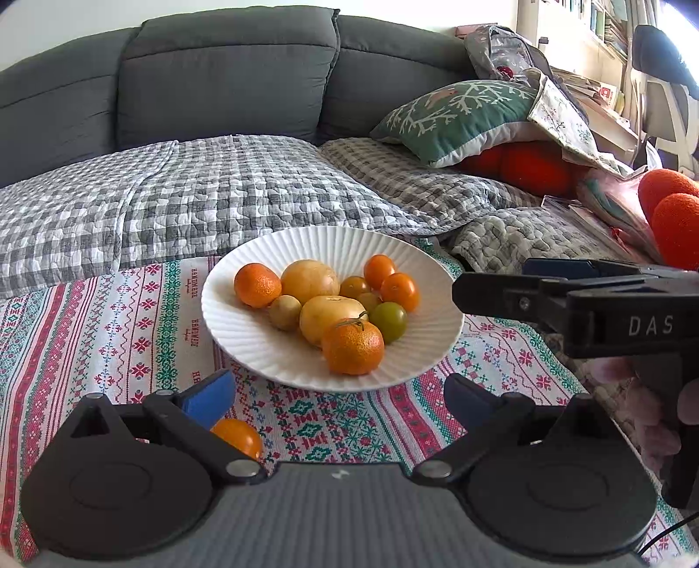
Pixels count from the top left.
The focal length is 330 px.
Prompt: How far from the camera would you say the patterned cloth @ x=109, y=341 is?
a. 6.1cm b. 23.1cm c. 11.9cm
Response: b. 23.1cm

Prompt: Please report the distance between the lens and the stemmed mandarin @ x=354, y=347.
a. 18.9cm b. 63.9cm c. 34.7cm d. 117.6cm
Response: a. 18.9cm

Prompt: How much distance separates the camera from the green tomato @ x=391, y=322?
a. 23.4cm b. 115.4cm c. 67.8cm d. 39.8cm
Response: a. 23.4cm

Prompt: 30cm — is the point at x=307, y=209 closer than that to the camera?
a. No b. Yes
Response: a. No

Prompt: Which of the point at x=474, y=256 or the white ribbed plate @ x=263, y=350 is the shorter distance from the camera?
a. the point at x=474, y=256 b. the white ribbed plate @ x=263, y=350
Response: b. the white ribbed plate @ x=263, y=350

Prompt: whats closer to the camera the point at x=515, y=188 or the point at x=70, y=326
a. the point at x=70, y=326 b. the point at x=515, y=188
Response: a. the point at x=70, y=326

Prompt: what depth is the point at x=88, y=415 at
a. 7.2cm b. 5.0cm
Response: a. 7.2cm

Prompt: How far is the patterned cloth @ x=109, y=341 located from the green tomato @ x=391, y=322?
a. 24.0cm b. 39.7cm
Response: a. 24.0cm

